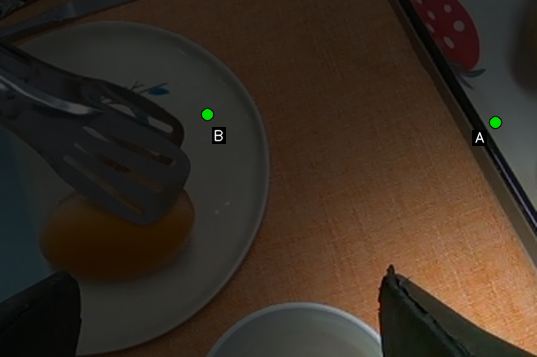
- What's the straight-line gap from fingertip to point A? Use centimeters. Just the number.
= 27.5
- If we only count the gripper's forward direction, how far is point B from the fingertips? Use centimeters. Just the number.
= 20.5
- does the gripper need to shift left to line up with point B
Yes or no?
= Yes
